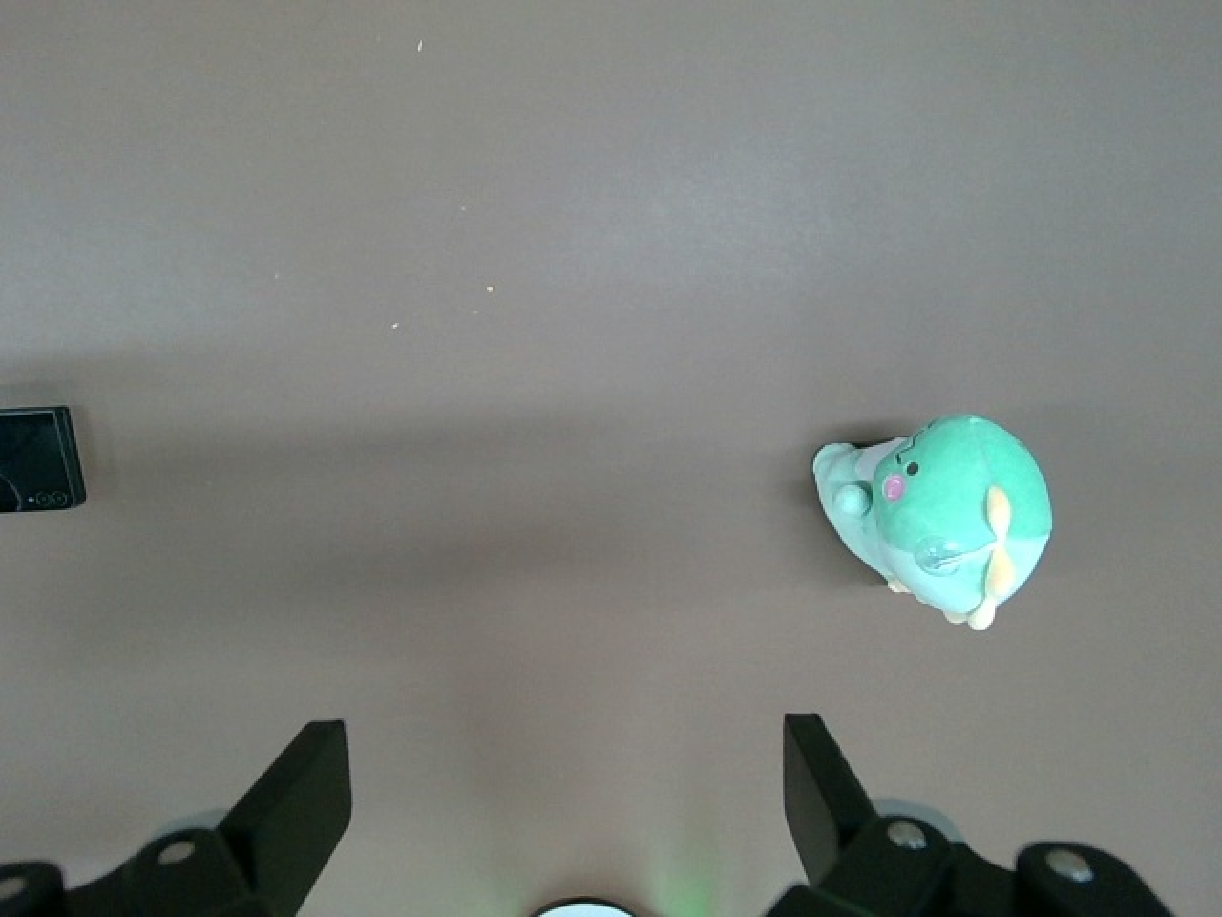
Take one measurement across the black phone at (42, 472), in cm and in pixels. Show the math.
Physical size ≈ 8.6 cm
Edges: (42, 407), (42, 511)
Apparent size = 511 - 407 = 104 px
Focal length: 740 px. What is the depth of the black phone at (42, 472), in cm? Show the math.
Depth = focal length * physical size / apparent size = 740 * 8.6 / 104 = 61.2 cm
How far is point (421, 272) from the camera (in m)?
0.575
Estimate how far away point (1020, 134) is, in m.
0.553
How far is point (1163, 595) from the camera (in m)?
0.629
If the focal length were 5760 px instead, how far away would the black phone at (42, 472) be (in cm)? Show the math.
Depth = focal length * physical size / apparent size = 5760 * 8.6 / 104 = 476.3 cm
